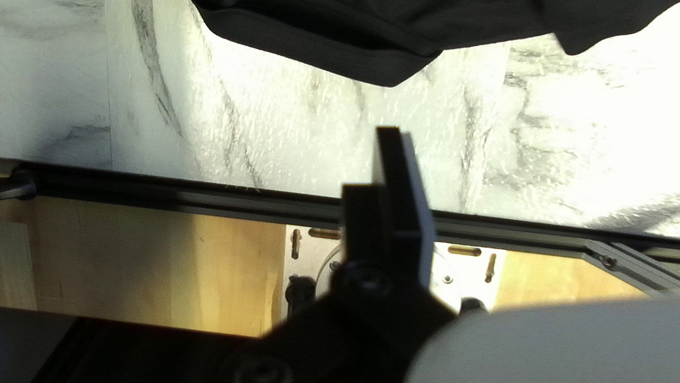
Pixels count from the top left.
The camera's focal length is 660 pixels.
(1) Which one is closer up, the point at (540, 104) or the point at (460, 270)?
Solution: the point at (540, 104)
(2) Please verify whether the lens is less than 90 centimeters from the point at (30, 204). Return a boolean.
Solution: true
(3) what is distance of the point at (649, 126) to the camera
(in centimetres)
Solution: 50.8 centimeters
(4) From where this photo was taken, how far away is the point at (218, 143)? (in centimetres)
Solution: 54.1 centimeters
